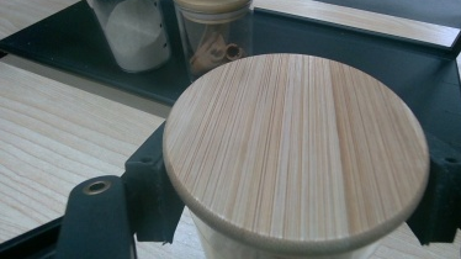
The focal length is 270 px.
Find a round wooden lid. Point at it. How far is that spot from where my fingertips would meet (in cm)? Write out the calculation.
Where the fingertips would meet: pixel (282, 126), depth ≈ 11.2 cm
Round wooden lid: pixel (296, 148), depth ≈ 6.8 cm
Ahead = object depth − fingertip depth = 6.8 − 11.2 = -4.4 cm
Right of the fingertips ≈ 0.0 cm
Down from the fingertips ≈ 0.3 cm
Straight-line distance = √(ahead² + right² + down²) = √((-4.4)² + 0.0² + 0.3²) = 4.4 cm
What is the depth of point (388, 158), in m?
0.066
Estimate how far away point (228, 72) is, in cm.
9.3
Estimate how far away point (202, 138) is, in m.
0.071
